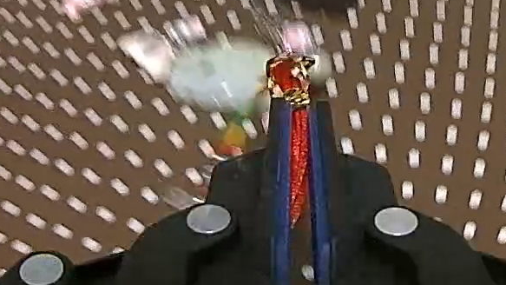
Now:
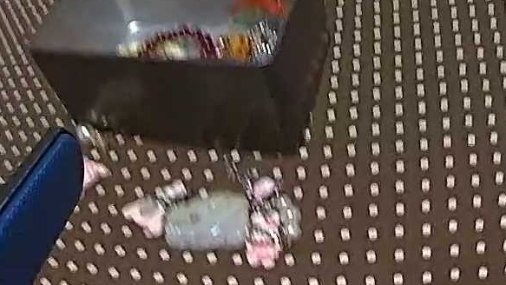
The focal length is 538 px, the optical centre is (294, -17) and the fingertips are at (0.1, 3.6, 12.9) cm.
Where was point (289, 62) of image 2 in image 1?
out of view
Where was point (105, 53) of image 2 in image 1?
out of view
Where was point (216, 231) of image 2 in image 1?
[229, 89]
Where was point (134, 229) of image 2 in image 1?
[130, 68]
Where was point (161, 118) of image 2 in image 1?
out of view
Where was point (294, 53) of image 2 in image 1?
out of view
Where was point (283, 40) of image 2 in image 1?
out of view
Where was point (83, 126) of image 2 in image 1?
out of view
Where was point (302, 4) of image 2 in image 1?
out of view
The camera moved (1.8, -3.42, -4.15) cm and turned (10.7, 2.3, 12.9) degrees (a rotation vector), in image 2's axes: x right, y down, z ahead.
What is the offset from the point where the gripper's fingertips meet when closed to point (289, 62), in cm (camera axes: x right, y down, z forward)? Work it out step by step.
In image 1: out of view, so can't triangulate
Depth by eye: about 24.3 cm
Right of the camera = (x - centre x) * depth / focal length = (289 - 294) * 24.3 / 538 = -0.2 cm
Down from the camera = (y - centre y) * depth / focal length = (62 - (-17)) * 24.3 / 538 = 3.6 cm
From the fingertips = (right, down, depth) - fingertips = (-0.2, 3.6, 24.3) - (0.1, 3.6, 12.9) = (-0.3, 0.0, 11.4) cm
Would the fingertips close on that exact spot? no
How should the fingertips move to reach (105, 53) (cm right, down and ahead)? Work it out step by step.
In image 1: out of view, so can't triangulate
Depth by eye: about 24.3 cm
Right of the camera: about -9.0 cm
Down from the camera: about 3.3 cm
From the fingertips = (right, down, depth) - fingertips = (-9.0, 3.3, 24.3) - (0.1, 3.6, 12.9) = (-9.1, -0.3, 11.4) cm
Would the fingertips close on that exact spot? no
